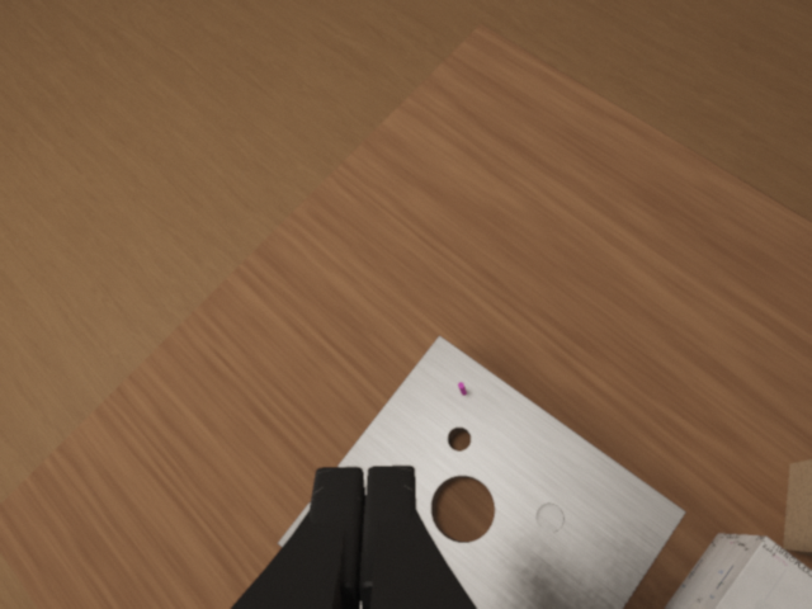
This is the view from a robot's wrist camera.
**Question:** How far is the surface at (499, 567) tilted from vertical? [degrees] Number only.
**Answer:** 90

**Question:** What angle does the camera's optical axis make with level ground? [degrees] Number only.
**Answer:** 68

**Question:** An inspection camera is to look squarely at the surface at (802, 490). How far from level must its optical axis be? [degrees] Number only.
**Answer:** 0

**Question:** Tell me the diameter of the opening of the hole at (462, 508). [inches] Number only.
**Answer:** 1.8

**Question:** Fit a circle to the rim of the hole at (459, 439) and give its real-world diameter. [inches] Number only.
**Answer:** 0.7

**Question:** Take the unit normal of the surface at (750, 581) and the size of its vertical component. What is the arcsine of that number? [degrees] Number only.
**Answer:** 90

